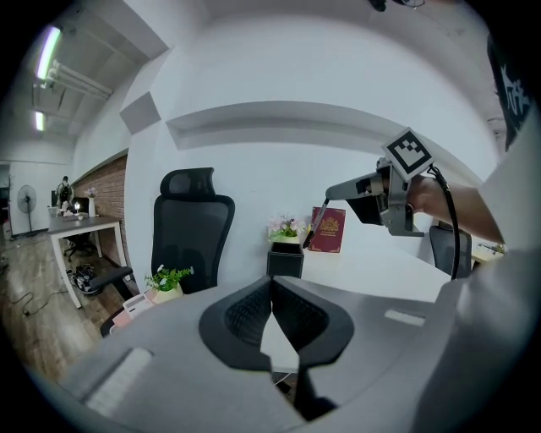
From the camera's viewpoint, is the spot at (249, 196) closer in than the spot at (321, 221)? Write 1 for yes and 0 for no.
0
the spot at (259, 172) vs the spot at (187, 271), which is further away
Answer in a sentence.
It would be the spot at (259, 172).
Work out how far the spot at (321, 221) is from the spot at (324, 183). Tell me briefly.
Close to 22.0 cm.
